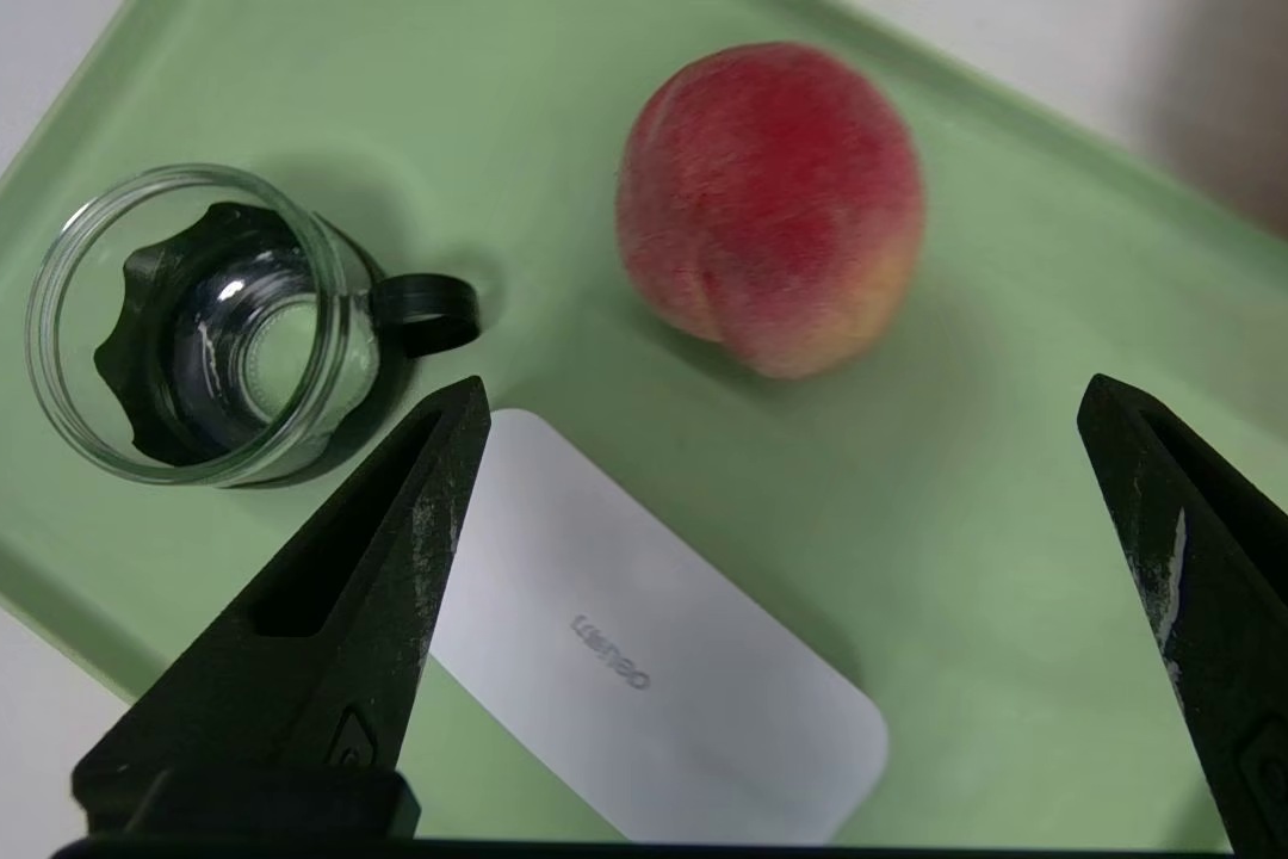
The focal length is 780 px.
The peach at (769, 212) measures 7 centimeters across.
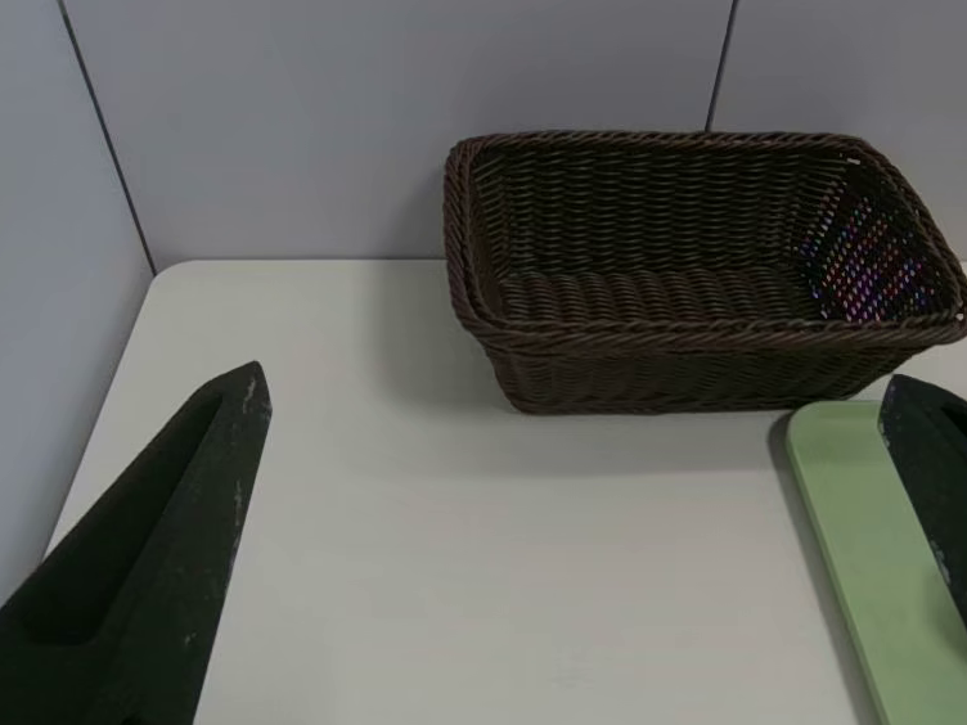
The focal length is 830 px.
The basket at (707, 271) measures 19 centimeters across.
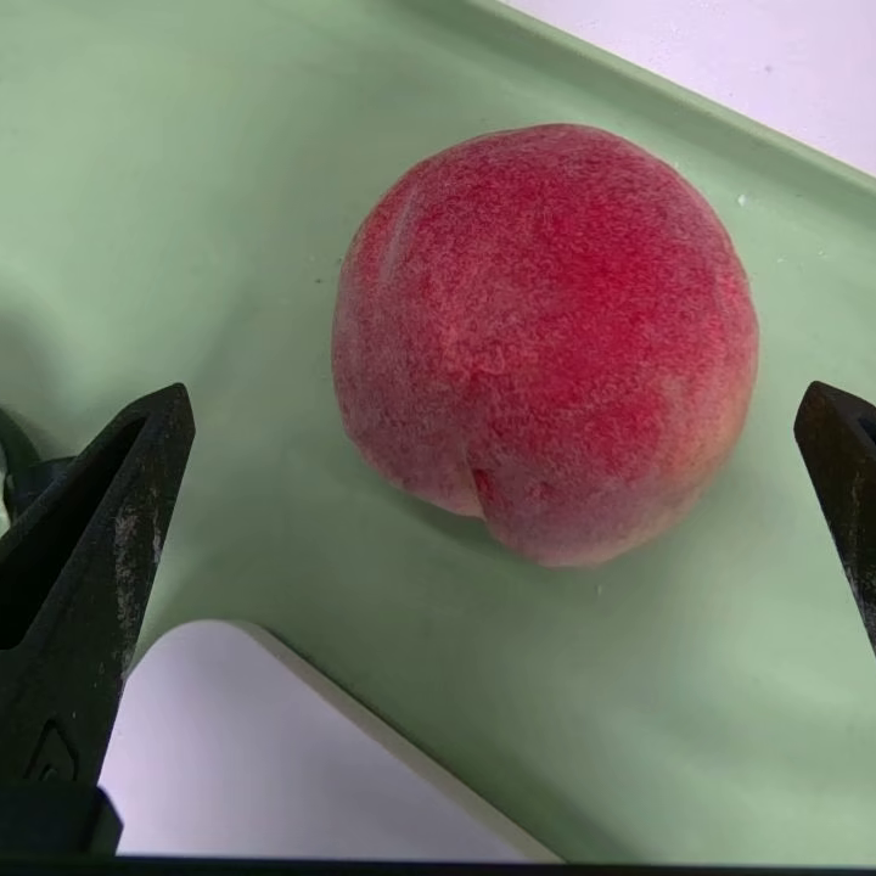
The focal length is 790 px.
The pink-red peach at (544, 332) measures 7 centimeters across.
